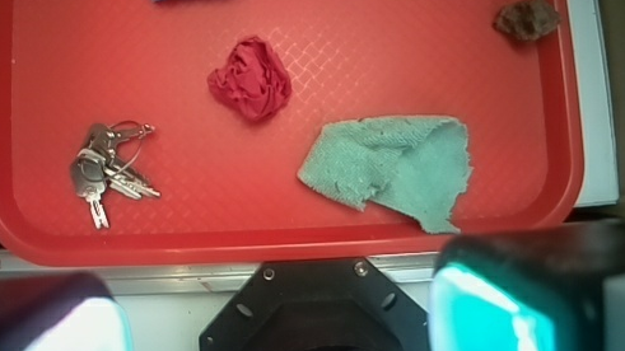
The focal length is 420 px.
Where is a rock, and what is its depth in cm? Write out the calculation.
Position in the image: (527, 19)
Edge pixels: (498, 30), (556, 11)
Apparent size = √((556 - 498)² + (30 - 11)²) = 61 px
Real size ≈ 4.1 cm
Distance = focal length · real size / apparent size = 420 · 4.1 / 61 = 28.2 cm
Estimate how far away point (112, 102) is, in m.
0.29
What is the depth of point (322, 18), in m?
0.29
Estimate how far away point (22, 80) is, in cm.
28.7
